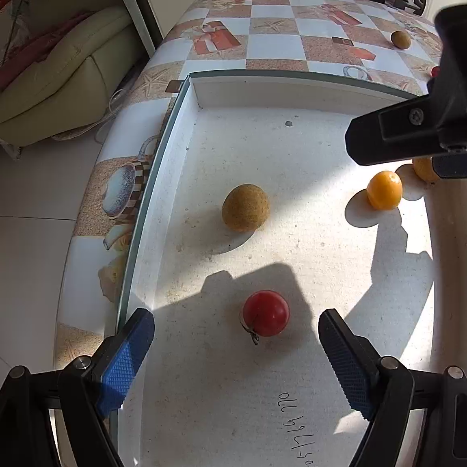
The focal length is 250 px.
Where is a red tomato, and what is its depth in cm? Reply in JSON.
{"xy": [265, 312], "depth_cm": 11.2}
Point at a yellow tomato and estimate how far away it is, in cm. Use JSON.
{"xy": [385, 187], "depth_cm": 12.3}
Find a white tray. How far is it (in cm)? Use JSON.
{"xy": [204, 422], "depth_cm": 11.7}
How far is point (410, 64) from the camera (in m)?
0.186
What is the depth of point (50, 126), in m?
0.828
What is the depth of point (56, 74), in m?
0.553
